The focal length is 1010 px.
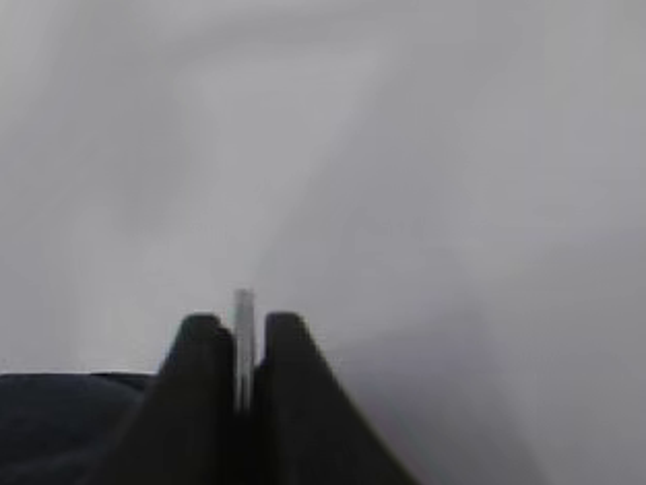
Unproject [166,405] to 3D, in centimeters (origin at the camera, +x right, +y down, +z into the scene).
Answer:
(-1.5, 1.5, 9.5)

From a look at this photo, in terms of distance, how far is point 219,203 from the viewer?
305 mm

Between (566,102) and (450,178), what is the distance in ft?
0.117

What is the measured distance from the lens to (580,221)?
0.855ft

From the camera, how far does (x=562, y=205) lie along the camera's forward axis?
263 millimetres

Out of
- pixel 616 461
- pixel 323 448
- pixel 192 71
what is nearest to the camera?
pixel 323 448

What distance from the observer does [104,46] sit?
0.337 m

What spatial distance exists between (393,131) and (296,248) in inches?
1.71

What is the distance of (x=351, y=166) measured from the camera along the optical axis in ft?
0.952

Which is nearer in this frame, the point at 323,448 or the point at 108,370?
the point at 323,448

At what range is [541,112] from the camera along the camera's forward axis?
0.271 metres

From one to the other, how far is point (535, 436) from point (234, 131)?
0.410 ft

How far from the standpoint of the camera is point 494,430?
25.8 cm

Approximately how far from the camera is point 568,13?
274mm

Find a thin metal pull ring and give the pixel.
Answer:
[244, 333]

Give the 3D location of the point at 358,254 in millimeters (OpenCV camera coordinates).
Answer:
(10, 3, 284)

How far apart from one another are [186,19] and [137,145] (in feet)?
0.147

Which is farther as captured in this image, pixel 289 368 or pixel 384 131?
pixel 384 131
